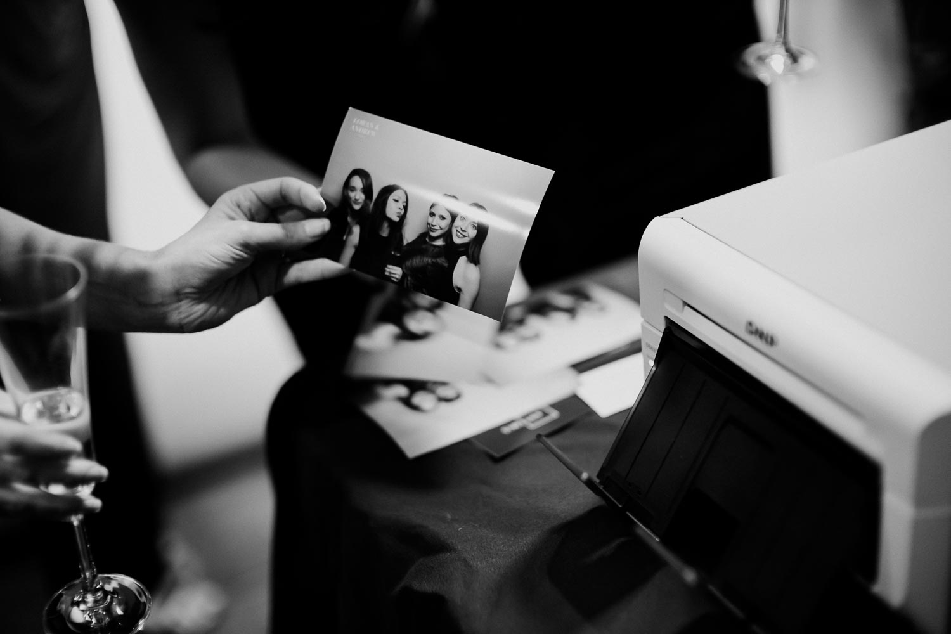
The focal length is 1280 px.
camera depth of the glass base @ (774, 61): 1.068 m
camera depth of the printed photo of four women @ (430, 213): 0.847 m
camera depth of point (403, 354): 0.960 m
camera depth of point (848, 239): 0.746 m
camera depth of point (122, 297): 0.919 m
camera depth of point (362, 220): 0.872 m
